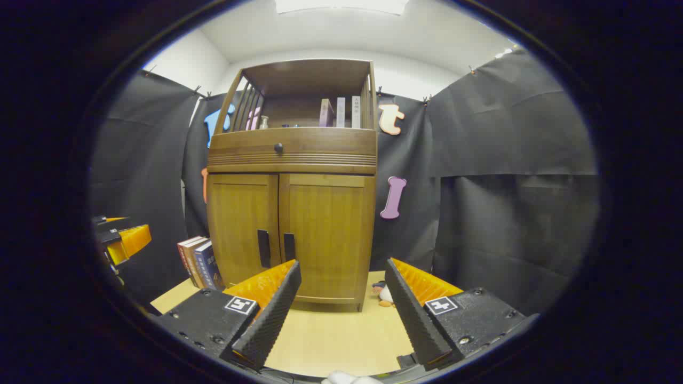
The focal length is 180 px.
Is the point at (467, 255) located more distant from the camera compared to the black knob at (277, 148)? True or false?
True
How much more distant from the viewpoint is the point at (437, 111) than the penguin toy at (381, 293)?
About 36 centimetres
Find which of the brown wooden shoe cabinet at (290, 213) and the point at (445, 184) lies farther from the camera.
The point at (445, 184)
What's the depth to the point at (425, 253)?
About 110 centimetres
